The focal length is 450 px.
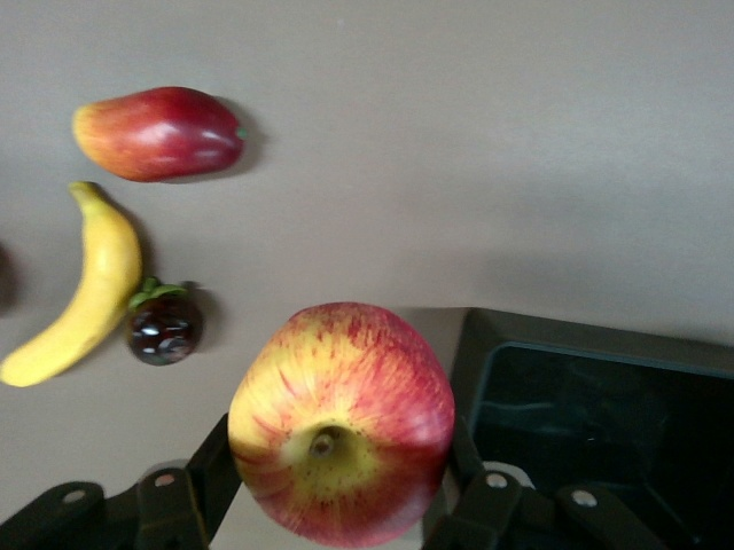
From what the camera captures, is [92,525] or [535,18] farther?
[535,18]

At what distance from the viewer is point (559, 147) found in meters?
0.365

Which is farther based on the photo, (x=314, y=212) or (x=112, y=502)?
(x=314, y=212)

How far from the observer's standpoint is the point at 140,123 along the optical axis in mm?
303

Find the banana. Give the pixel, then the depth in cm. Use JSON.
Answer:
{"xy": [98, 292], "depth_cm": 35.2}

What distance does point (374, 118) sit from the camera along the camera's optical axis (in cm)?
35.7

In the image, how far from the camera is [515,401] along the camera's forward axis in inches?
16.62

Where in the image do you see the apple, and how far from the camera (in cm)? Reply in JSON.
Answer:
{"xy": [343, 390], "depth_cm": 11.9}

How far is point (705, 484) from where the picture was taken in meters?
0.449

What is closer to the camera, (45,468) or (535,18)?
(535,18)

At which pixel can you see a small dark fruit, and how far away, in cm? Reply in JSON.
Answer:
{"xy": [164, 330], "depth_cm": 34.7}

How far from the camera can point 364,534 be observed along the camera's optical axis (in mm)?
126

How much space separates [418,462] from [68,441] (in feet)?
1.459

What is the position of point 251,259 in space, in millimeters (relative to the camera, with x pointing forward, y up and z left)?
(385, 18, 103)

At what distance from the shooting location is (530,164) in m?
0.368

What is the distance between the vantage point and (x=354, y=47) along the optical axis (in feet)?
1.126

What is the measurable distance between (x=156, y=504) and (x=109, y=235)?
1.007ft

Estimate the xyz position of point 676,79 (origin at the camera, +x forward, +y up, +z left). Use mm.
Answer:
(353, 161, -245)

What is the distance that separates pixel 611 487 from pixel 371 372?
449mm
